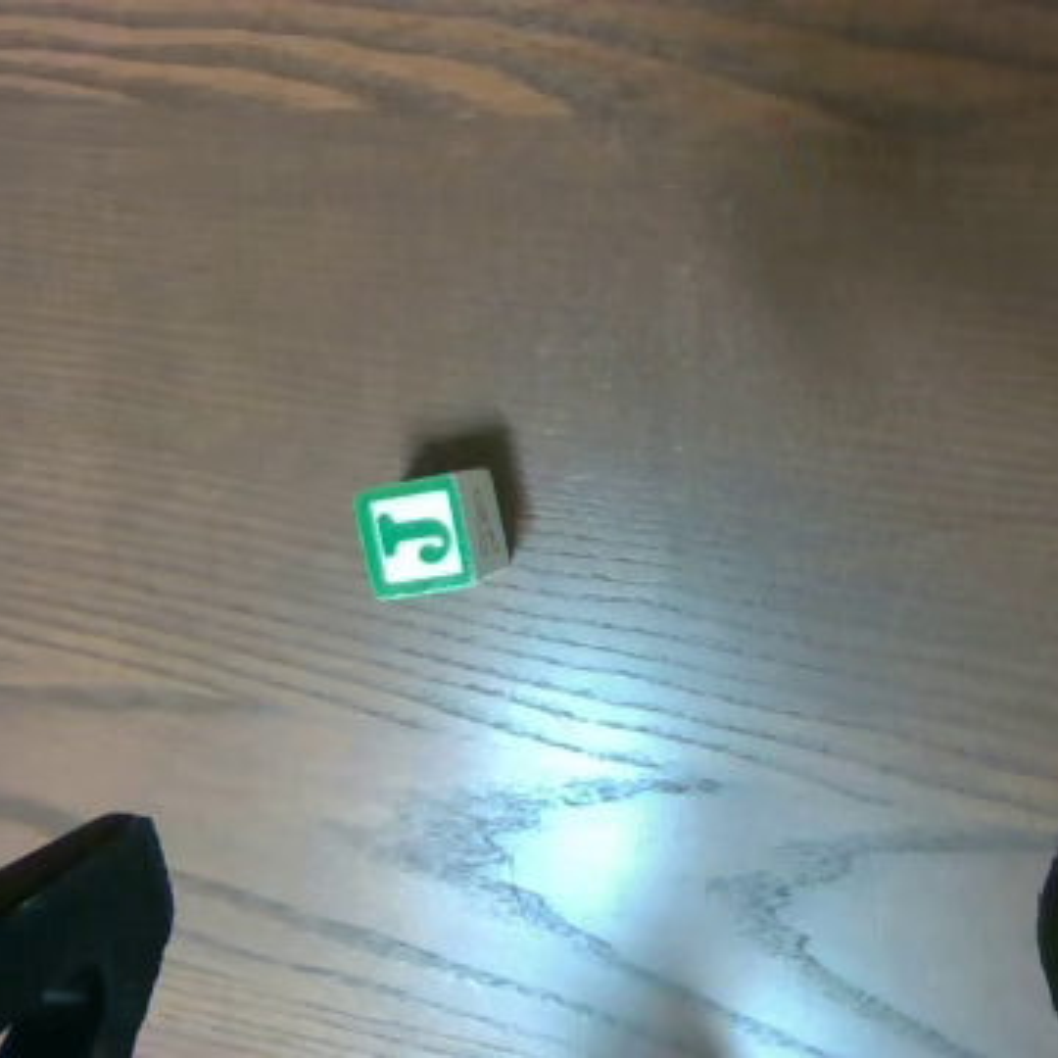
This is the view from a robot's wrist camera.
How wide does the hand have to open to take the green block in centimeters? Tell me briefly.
Something like 3.8 cm.
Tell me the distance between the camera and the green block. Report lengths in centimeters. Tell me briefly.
24.7 cm or so.
